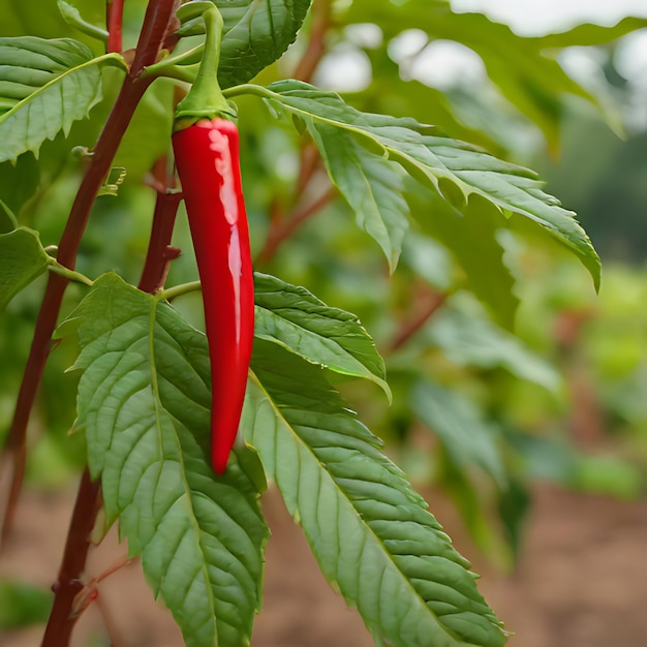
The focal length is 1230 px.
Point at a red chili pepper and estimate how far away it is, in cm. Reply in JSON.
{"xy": [219, 267], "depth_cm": 36.4}
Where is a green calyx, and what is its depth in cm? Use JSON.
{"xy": [206, 80], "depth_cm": 35.4}
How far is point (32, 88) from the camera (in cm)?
36.5
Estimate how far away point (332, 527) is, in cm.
37.2
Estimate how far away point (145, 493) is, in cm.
36.0
